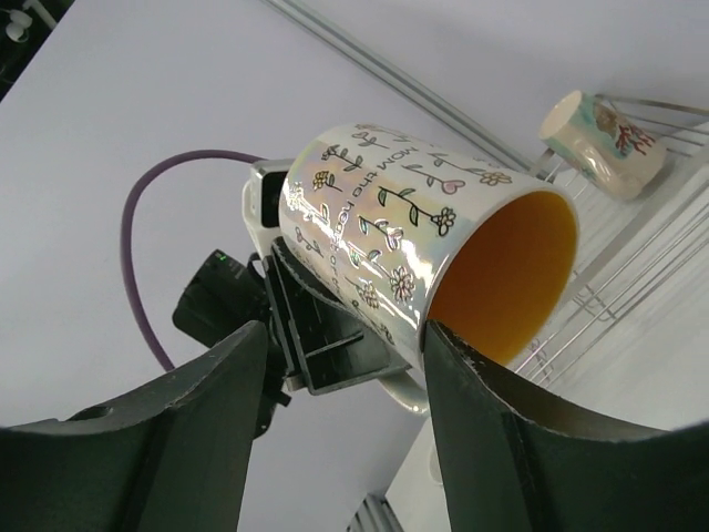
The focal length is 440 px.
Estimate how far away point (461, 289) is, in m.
0.208
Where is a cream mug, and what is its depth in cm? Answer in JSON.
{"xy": [419, 232], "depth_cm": 15.0}
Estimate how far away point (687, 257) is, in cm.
47.2
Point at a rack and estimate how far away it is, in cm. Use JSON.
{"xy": [638, 279], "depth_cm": 51.8}
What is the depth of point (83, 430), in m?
0.056
